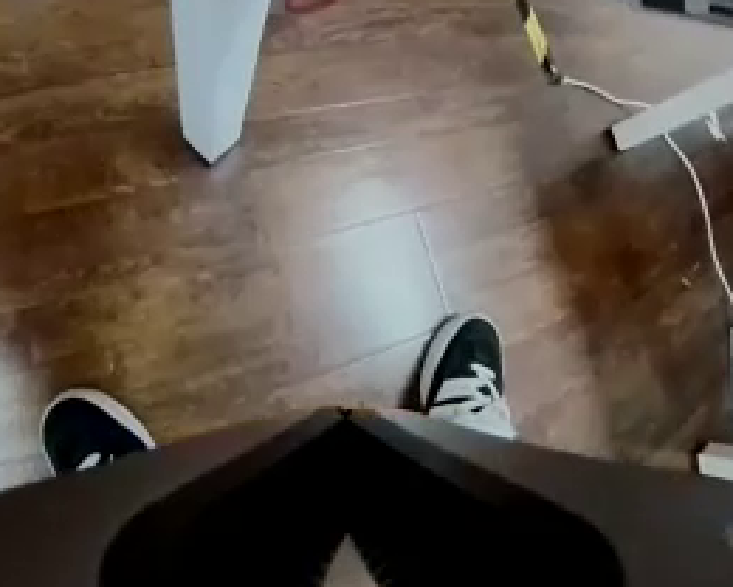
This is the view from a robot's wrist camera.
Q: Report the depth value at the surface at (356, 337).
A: The camera is separated from the surface at (356, 337) by 0.54 meters.
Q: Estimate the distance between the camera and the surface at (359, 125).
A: The camera's distance to the surface at (359, 125) comes out to 0.56 meters.
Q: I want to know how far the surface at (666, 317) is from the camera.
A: The camera's distance to the surface at (666, 317) comes out to 0.77 meters.
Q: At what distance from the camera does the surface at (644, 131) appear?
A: The estimated depth of the surface at (644, 131) from the camera is 0.69 meters.
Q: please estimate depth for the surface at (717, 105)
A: The camera is separated from the surface at (717, 105) by 0.55 meters.
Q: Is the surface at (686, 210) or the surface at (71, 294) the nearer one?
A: Of the surface at (686, 210) and the surface at (71, 294), the shallower in depth is the surface at (71, 294).
